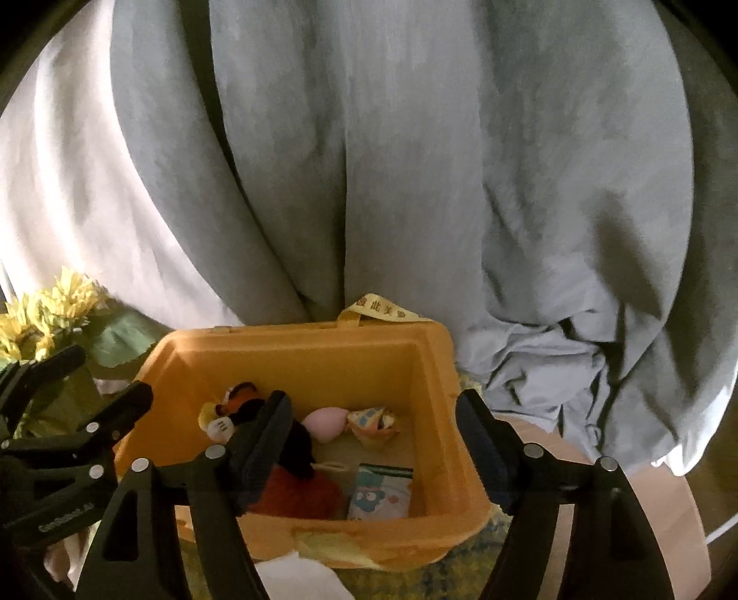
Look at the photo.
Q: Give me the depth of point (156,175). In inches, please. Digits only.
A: 6.3
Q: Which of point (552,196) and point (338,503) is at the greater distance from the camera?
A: point (338,503)
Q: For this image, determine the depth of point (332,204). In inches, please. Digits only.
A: 8.6
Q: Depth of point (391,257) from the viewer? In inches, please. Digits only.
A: 8.7
